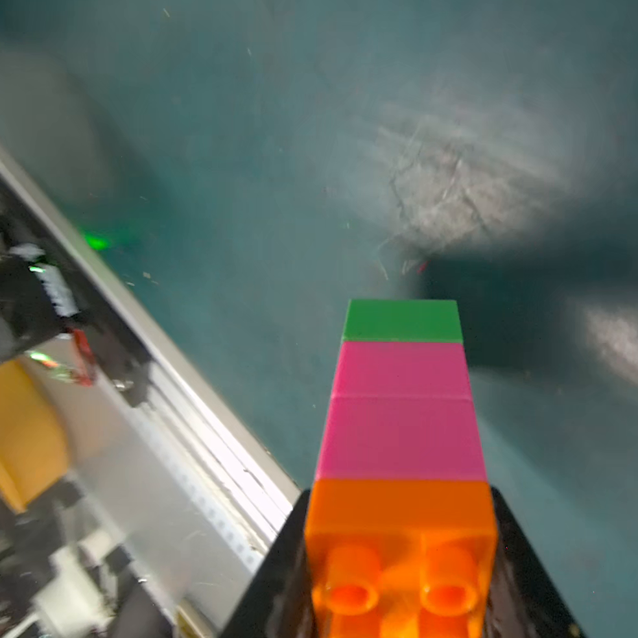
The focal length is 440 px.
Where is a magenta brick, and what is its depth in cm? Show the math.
Pixel: (401, 439)
Edge pixels: (323, 437), (479, 439)
Span in the image = sqrt((479 - 323)^2 + (439 - 437)^2) = 156 px
True span: about 3.0 cm
Distance from the camera = focal length * true span / span in the image = 440 * 3.0 / 156 = 8.5 cm
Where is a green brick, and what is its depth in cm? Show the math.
Pixel: (380, 319)
Edge pixels: (346, 319), (459, 321)
Span in the image = sqrt((459 - 346)^2 + (321 - 319)^2) = 113 px
True span: about 3.1 cm
Distance from the camera = focal length * true span / span in the image = 440 * 3.1 / 113 = 12.1 cm
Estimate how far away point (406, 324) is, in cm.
11.7
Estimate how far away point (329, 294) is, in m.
0.171
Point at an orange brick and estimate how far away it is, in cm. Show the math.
Pixel: (397, 539)
Edge pixels: (310, 571), (491, 571)
Span in the image = 491 - 310 = 181 px
True span: about 2.9 cm
Distance from the camera = focal length * true span / span in the image = 440 * 2.9 / 181 = 7.0 cm
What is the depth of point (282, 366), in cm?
20.7
